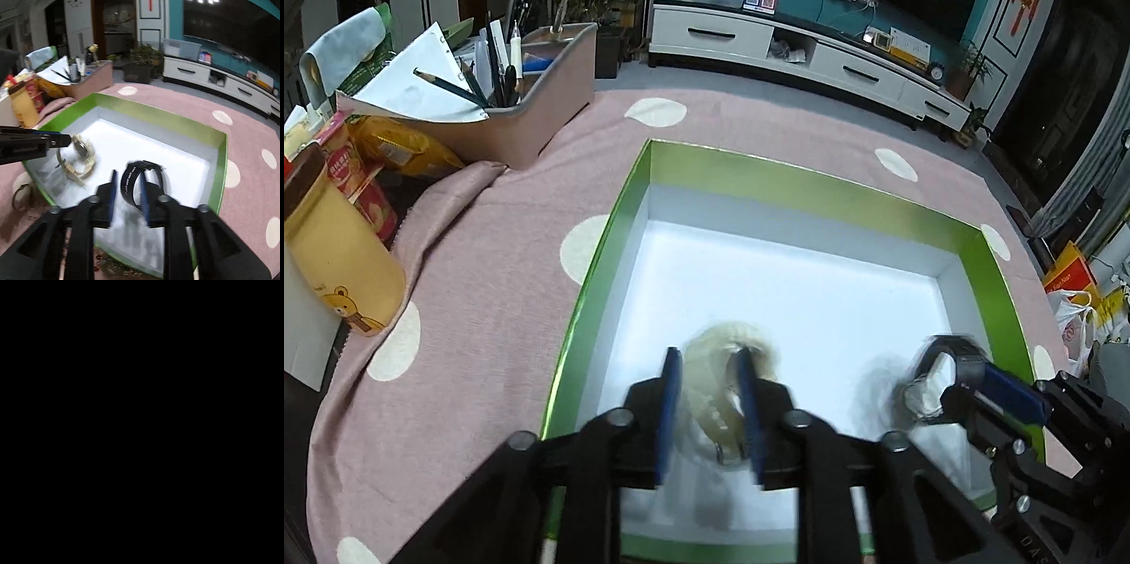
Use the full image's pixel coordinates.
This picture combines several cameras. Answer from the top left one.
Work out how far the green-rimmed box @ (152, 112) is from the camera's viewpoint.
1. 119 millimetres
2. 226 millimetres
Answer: 2.
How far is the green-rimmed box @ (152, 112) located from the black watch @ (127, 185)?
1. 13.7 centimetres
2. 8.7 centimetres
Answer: 1.
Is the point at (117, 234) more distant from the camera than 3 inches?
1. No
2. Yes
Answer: 2.
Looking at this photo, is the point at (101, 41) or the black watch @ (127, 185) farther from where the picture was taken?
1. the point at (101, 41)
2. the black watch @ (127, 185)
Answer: 1.
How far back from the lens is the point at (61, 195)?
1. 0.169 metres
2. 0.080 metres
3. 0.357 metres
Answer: 1.
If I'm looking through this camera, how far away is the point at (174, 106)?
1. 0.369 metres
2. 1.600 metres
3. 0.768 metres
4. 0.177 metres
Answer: 1.
